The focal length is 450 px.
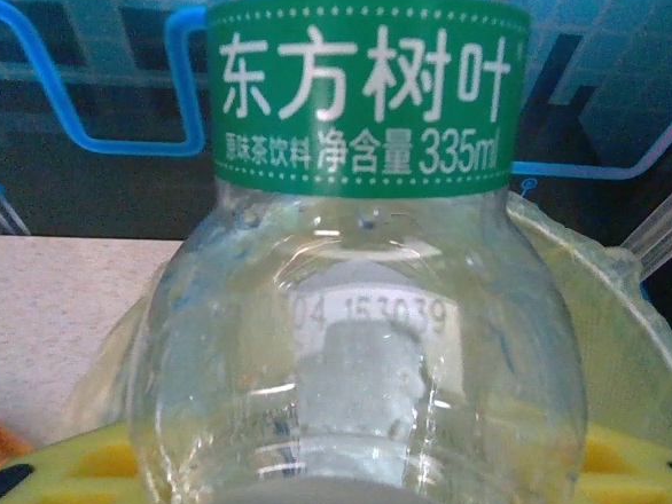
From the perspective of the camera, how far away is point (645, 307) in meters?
0.228

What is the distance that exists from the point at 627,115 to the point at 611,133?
0.074ft

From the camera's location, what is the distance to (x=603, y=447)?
7.0cm

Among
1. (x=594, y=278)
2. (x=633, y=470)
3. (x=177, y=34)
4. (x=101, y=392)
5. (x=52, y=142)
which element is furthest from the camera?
(x=52, y=142)

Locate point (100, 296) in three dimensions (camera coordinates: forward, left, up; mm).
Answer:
(516, 272, -51)

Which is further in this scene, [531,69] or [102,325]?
[102,325]

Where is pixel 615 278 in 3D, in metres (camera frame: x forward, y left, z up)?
(0.236, -0.148, -0.014)

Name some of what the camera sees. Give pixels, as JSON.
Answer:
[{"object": "green label band", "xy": [365, 95]}]

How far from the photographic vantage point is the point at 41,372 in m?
0.462

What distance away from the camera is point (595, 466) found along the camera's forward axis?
7.2 cm

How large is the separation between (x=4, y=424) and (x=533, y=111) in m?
0.589

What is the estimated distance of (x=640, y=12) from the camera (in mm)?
344

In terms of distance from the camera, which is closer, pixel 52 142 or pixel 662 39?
pixel 662 39

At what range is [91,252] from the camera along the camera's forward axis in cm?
54.9

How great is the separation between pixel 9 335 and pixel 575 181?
642 millimetres

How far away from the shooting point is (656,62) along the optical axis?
37.9 centimetres

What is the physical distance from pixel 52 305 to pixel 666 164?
2.273 feet

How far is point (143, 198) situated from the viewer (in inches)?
20.03
